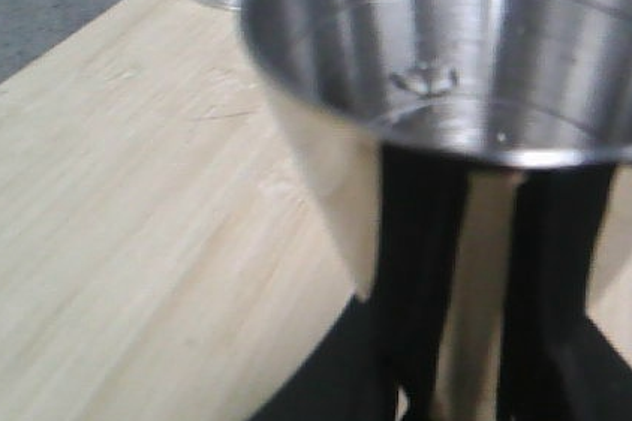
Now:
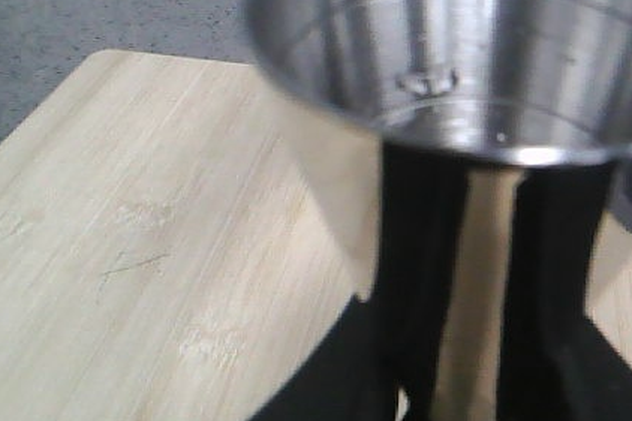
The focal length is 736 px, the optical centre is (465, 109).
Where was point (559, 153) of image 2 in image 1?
moved
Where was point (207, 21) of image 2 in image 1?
out of view
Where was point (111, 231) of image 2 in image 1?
[204, 88]
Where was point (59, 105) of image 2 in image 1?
out of view
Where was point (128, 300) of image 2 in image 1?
[215, 142]
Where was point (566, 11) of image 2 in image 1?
moved
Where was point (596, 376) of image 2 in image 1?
on the gripper
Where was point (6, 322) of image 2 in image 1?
[104, 144]
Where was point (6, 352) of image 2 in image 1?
[102, 167]
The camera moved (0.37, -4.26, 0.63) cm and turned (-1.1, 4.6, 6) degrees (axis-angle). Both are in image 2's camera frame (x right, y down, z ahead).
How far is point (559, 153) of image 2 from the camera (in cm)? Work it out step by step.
Match in image 1: it moved, so can't triangulate
Depth by eye ≈ 5.9 cm
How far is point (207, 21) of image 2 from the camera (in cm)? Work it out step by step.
Match in image 1: out of view, so can't triangulate
Depth by eye ≈ 40.8 cm
